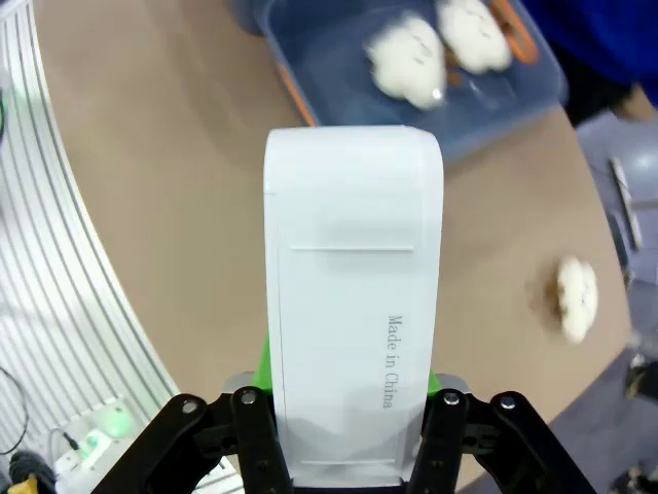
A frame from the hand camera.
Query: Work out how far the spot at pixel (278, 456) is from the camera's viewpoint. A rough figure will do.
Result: Roughly 8 cm
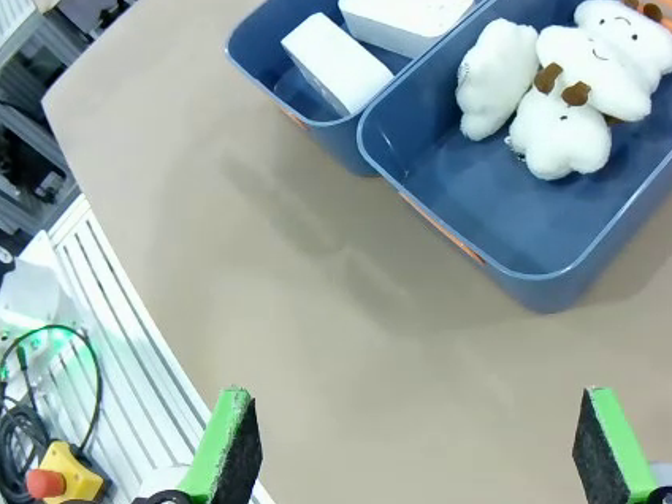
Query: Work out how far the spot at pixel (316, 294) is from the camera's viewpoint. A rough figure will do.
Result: Roughly 49 cm
